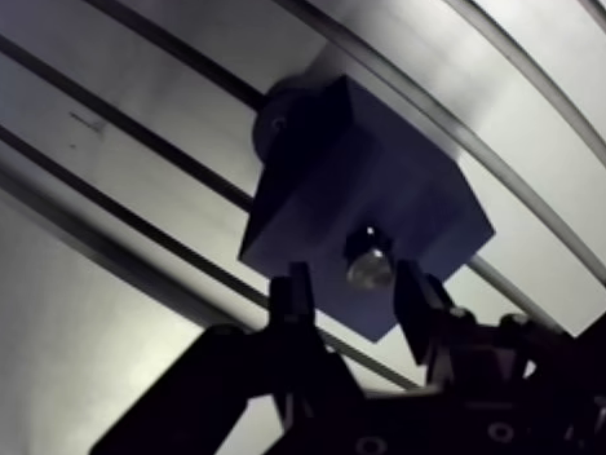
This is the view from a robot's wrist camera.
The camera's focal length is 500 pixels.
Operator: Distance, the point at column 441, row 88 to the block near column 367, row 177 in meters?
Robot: 0.083 m
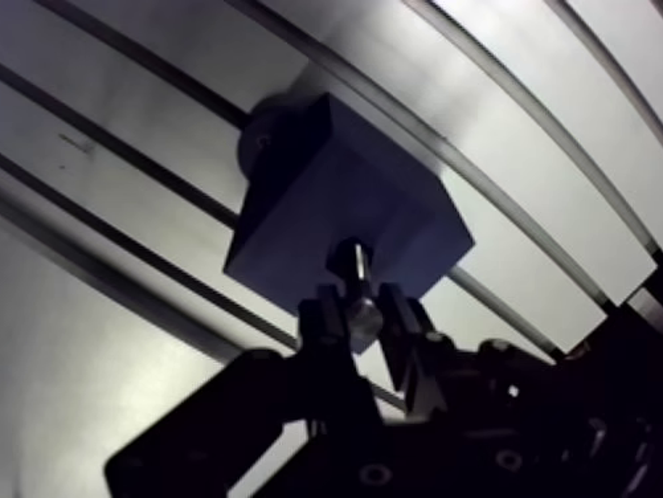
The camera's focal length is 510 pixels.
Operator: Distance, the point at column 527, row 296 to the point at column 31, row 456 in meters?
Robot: 0.424 m
